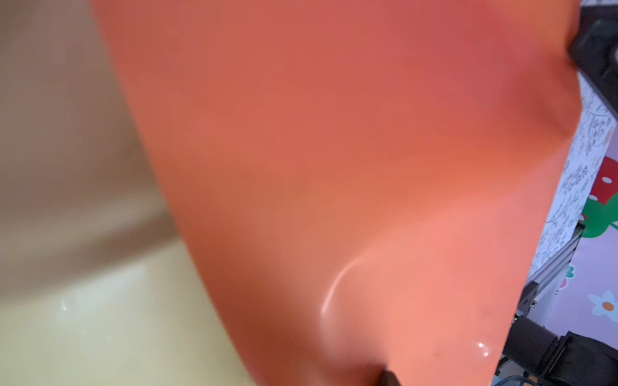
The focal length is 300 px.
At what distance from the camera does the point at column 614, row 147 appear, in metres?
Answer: 0.455 metres
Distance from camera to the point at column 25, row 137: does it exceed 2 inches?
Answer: Yes
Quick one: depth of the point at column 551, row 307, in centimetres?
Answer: 59.7 centimetres
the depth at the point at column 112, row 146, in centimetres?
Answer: 9.5 centimetres
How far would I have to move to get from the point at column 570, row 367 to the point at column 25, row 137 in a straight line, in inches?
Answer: 20.0 inches
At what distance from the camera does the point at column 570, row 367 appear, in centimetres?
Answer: 32.2 centimetres
